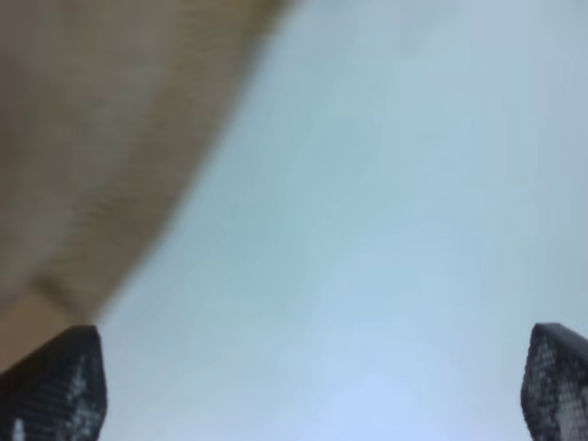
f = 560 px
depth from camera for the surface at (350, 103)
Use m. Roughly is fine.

0.23 m

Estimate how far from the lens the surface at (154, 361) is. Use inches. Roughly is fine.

10 in

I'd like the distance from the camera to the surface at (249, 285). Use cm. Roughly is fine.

24 cm

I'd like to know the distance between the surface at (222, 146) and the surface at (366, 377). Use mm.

117 mm

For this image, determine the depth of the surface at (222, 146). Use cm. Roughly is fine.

24 cm

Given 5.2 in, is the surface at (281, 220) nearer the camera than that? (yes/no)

no

